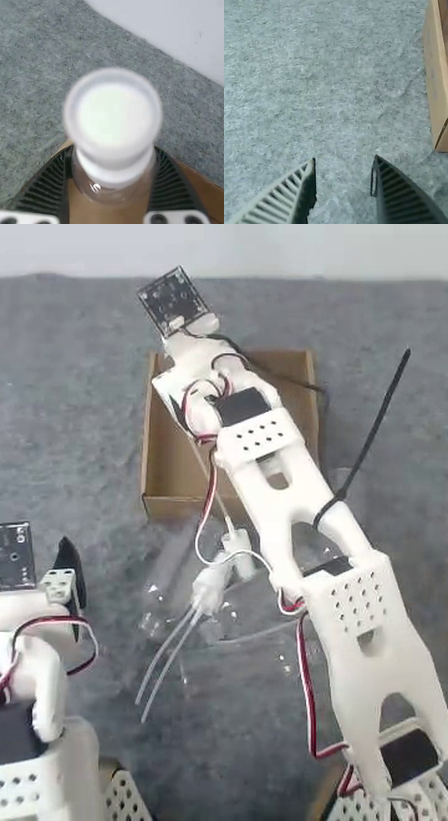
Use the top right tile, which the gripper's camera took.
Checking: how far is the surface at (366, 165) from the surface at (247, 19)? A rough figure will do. 25 cm
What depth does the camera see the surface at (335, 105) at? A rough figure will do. 26 cm
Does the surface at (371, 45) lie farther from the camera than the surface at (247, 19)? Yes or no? no
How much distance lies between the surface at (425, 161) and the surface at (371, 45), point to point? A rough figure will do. 15 cm
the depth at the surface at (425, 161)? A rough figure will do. 22 cm
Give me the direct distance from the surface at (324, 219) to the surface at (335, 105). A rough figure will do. 11 cm
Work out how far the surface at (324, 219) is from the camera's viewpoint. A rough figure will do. 20 cm
